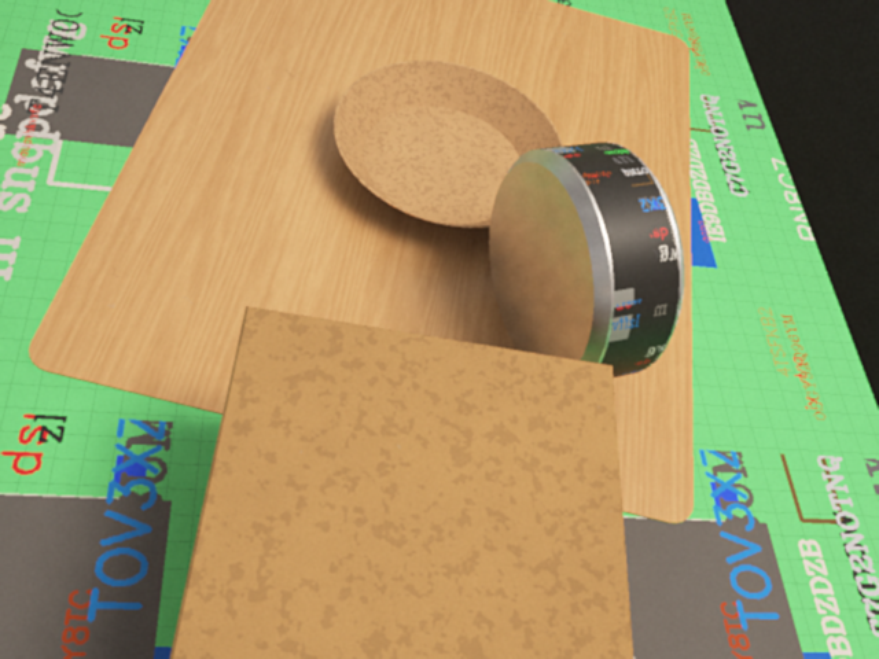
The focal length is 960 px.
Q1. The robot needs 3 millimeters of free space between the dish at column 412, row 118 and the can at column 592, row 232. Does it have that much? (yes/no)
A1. Yes.

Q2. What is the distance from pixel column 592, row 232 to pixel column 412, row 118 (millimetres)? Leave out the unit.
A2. 157

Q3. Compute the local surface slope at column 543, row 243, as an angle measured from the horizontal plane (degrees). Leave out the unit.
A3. 90

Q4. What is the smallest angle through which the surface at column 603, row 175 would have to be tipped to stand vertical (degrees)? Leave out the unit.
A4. 84

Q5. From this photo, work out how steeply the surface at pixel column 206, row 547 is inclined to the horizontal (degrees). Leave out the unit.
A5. 0

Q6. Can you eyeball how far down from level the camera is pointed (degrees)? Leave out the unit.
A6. 52

